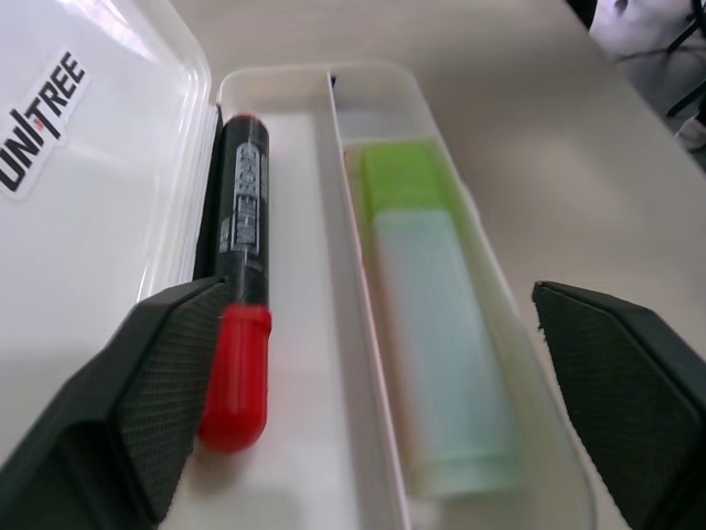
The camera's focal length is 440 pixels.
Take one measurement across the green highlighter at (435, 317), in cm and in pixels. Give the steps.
Actual size ≈ 2.8 cm
Opposite edges: (384, 325), (481, 311)
Apparent size = √((481 - 384)² + (325 - 311)²) = 98 px
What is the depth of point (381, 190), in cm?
15.2
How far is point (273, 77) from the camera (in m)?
0.206
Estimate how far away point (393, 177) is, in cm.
15.6
